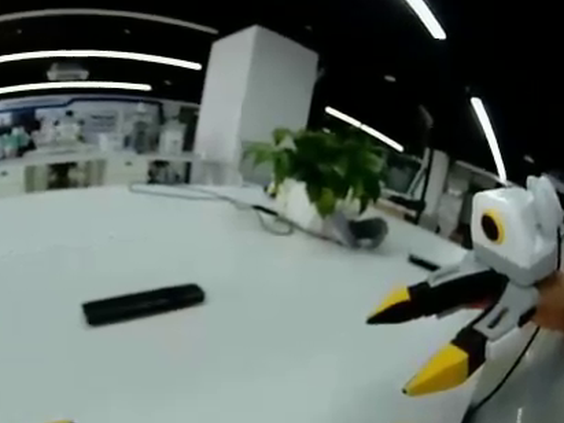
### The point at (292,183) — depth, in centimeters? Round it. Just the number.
84

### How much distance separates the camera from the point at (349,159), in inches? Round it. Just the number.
29

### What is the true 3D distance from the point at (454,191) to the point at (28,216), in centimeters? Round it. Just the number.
544

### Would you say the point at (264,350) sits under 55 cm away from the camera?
yep

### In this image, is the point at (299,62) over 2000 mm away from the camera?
yep

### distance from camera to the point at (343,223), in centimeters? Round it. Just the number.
74

